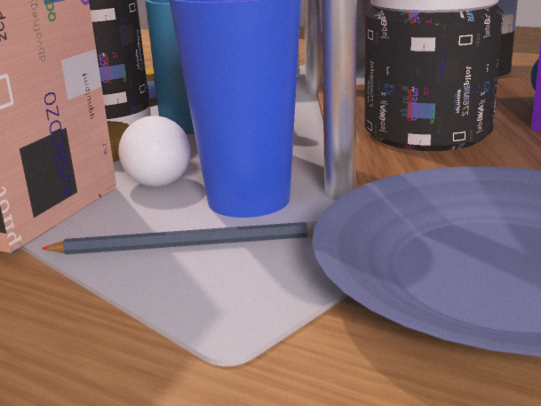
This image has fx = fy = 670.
**For this image, determine the depth of the cup at column 241, row 91.
1: 94.8 centimeters
2: 33.3 centimeters
3: 159.9 centimeters
4: 56.2 centimeters**
2: 33.3 centimeters

**How far does the camera sit from the pencil at column 183, row 238?
1: 33.6 centimeters
2: 66.9 centimeters**
1: 33.6 centimeters

**does the camera sit more than 70 centimeters from the plate at column 504, row 259
1: Yes
2: No**
2: No

**What's the camera depth reading for the spot at column 508, row 267?
1: 29.6 centimeters
2: 11.7 centimeters
3: 7.4 centimeters
4: 18.6 centimeters**
1: 29.6 centimeters

**What is the distance between the camera and the spot at column 419, row 319?
1: 10.4 centimeters
2: 15.9 centimeters
3: 37.2 centimeters
4: 24.3 centimeters**
4: 24.3 centimeters

**Which is nearer to the camera, would you say: the spot at column 274, row 330 or the spot at column 447, row 3?
1: the spot at column 447, row 3
2: the spot at column 274, row 330**
2: the spot at column 274, row 330

**Tell me which of the spot at column 485, row 27 and the spot at column 45, row 47 sits nearer to the lens.
1: the spot at column 45, row 47
2: the spot at column 485, row 27**
1: the spot at column 45, row 47

**Distance, the spot at column 45, row 47 to the cup at column 241, row 91?
1: 18.5 centimeters
2: 10.3 centimeters
3: 5.7 centimeters**
2: 10.3 centimeters

